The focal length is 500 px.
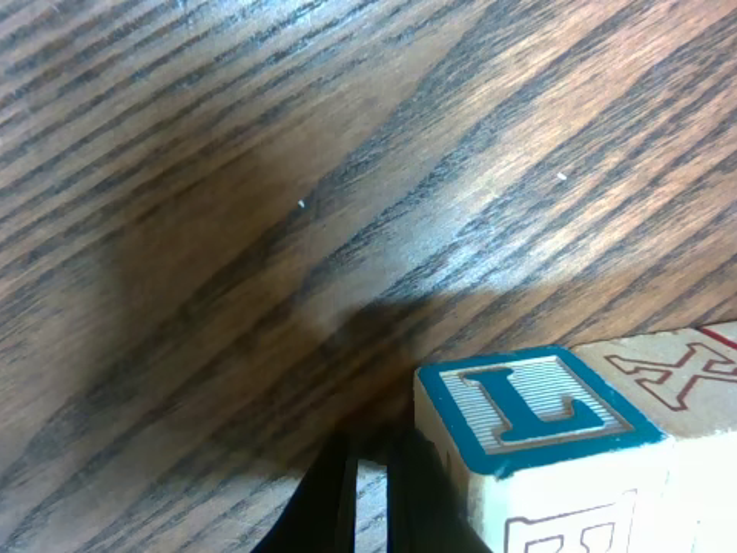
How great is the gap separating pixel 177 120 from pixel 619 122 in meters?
0.071

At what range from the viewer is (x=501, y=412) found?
0.079 m

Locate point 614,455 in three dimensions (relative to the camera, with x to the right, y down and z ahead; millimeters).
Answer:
(34, 25, 69)

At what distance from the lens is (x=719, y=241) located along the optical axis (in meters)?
0.096

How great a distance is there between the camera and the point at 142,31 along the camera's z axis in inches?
2.61

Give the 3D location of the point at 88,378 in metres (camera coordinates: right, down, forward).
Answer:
(-0.046, 0.017, 0.081)

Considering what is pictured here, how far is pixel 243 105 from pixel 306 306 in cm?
3.3

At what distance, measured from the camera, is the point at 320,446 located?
94 millimetres

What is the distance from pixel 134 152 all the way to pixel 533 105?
0.202 feet

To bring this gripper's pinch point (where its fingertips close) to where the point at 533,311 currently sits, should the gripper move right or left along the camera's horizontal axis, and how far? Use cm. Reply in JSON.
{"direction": "right", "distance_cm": 3.3}

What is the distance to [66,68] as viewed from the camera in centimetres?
6.6

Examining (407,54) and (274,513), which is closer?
(407,54)

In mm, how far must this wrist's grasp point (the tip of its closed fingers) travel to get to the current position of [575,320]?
49

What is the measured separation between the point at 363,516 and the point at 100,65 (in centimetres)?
9.3

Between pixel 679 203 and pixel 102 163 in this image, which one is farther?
pixel 679 203

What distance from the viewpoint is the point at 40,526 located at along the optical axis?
8.8 cm

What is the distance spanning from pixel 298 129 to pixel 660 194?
0.065 metres

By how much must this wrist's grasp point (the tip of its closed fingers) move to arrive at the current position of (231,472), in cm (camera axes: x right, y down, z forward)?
(-2.3, 0.3, -0.3)

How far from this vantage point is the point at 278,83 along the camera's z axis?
7.2 centimetres

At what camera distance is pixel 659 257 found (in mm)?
95

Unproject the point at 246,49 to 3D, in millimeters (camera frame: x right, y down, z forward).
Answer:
(-17, -32, 70)

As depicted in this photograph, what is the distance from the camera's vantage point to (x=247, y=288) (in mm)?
81

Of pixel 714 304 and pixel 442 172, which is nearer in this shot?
pixel 442 172
